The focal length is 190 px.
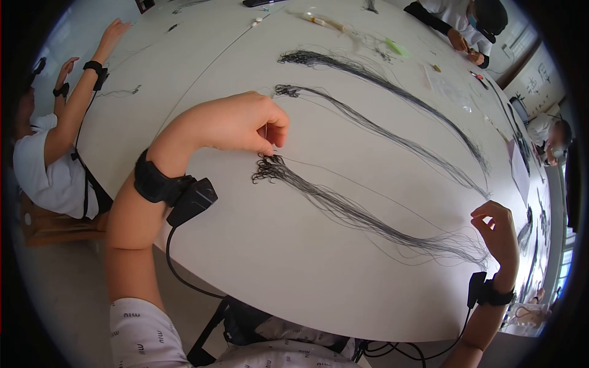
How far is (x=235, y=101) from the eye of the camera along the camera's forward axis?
6.39 inches

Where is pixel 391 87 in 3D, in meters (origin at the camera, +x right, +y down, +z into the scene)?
(0.184, -0.185, 0.286)

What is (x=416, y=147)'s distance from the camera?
25.8cm

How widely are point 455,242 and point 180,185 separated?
0.42 meters

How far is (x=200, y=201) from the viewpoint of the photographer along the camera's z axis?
0.578ft

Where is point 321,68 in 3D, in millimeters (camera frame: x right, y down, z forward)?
(51, -212, 292)

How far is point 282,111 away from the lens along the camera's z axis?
19.8 cm

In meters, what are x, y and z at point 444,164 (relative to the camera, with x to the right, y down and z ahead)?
(0.272, -0.037, 0.257)

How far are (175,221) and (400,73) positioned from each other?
478 millimetres

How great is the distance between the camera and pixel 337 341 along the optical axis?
0.26 metres

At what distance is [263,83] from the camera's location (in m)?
0.28

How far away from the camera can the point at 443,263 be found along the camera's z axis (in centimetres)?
21.3

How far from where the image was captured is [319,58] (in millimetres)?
294

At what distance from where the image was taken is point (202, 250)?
21.1cm

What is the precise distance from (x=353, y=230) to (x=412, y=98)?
11.12 inches
